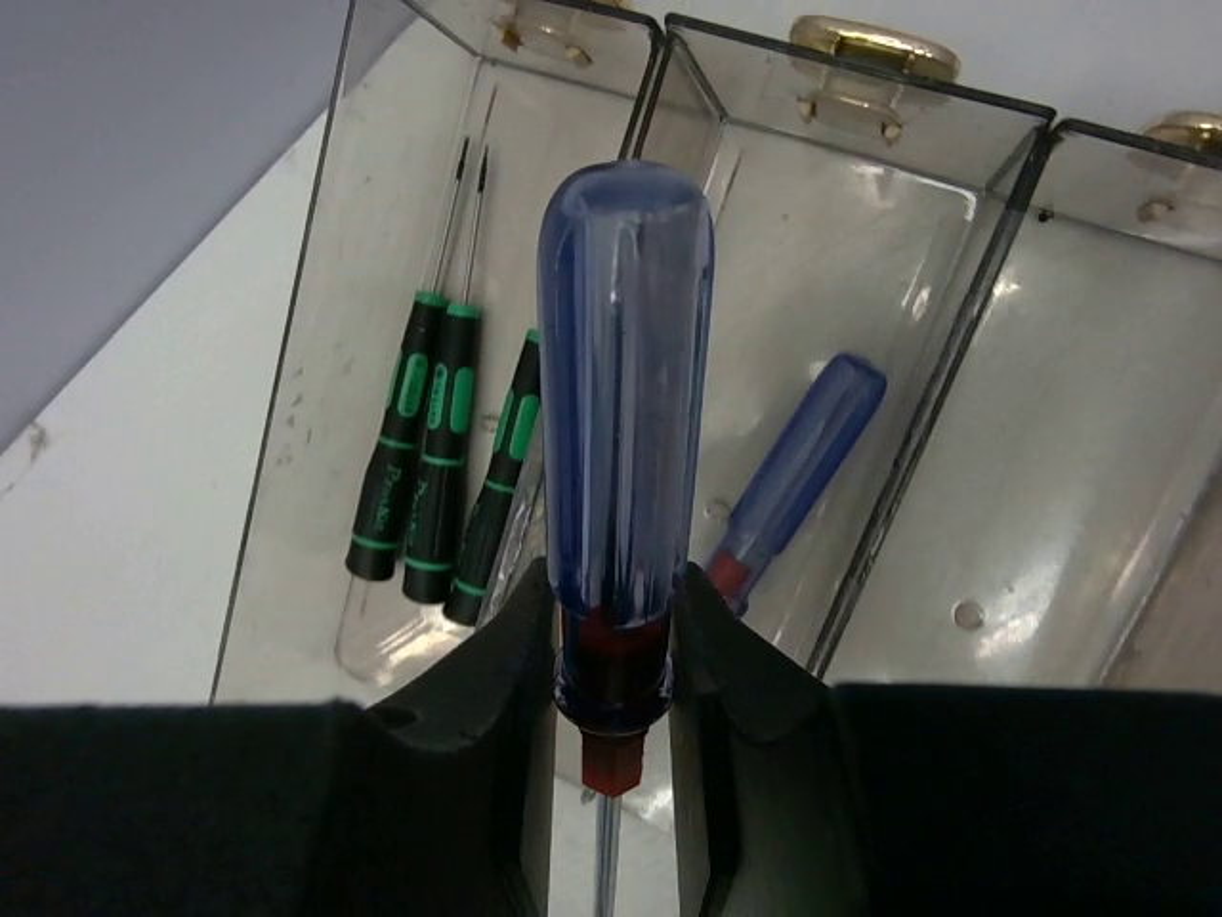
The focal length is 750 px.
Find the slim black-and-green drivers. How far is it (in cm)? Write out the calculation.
Position in the image: (430, 449)
Edges: (421, 601), (471, 306)
Size in the image = sqrt((471 - 421)^2 + (601 - 306)^2) = 299 px
Actual size: about 9.9 cm
Distance = focal length * actual size / size in the image = 750 * 9.9 / 299 = 24.8 cm
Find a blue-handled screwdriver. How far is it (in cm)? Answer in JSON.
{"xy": [615, 383], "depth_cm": 8.9}
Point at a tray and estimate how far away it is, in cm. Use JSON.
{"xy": [659, 115], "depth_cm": 17.1}
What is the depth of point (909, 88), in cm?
15.8
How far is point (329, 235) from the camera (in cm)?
20.3
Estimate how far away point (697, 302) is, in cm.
9.0
